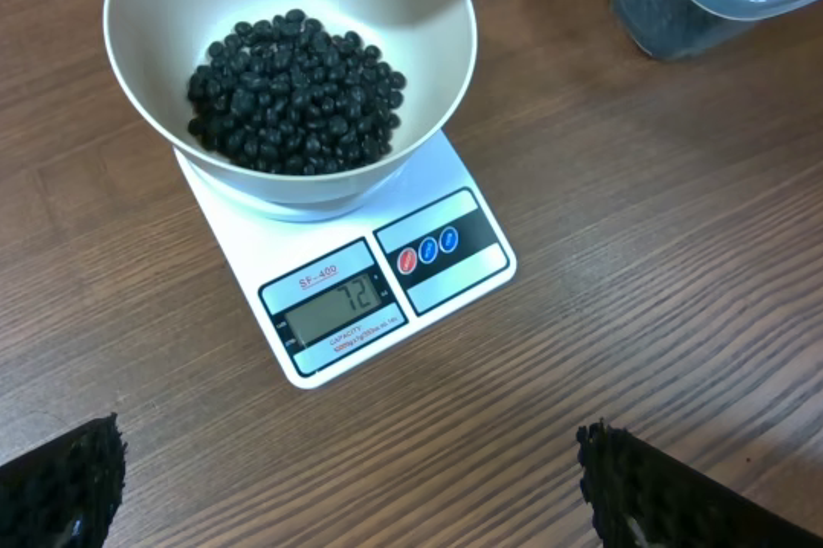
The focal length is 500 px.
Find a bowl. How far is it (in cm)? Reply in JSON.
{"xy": [161, 29], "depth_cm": 25.1}
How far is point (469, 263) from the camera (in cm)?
29.2
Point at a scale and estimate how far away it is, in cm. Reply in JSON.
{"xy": [361, 266], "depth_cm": 28.1}
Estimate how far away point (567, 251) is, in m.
0.323
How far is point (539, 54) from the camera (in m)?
0.364
